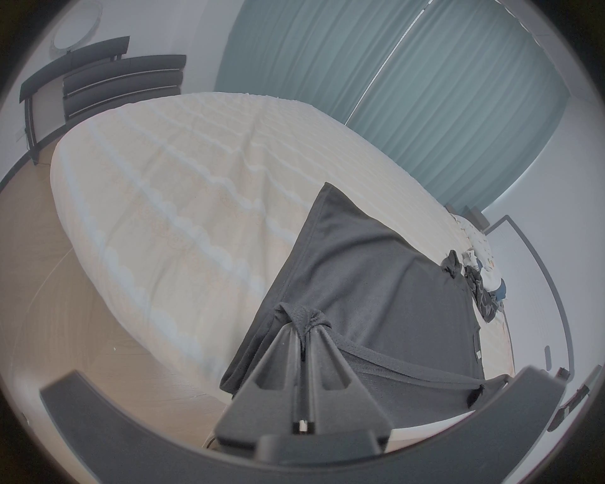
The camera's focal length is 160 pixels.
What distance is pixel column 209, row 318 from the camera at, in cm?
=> Estimated at 11.3 cm.
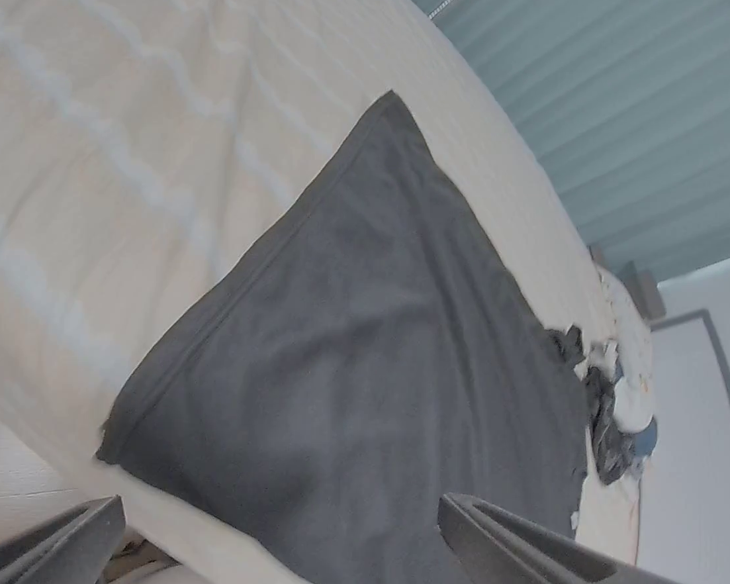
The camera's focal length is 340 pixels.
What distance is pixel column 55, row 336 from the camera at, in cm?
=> Estimated at 10.2 cm.
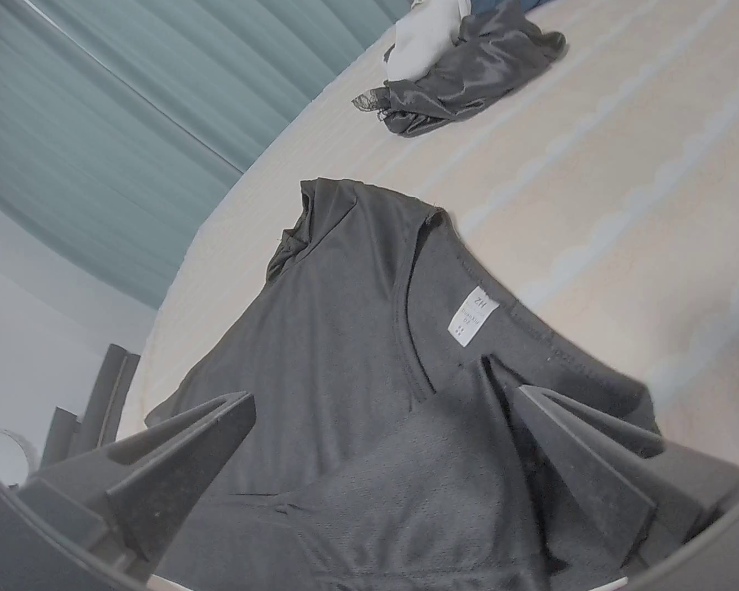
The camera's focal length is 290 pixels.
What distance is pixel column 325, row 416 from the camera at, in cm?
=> Estimated at 20.9 cm.
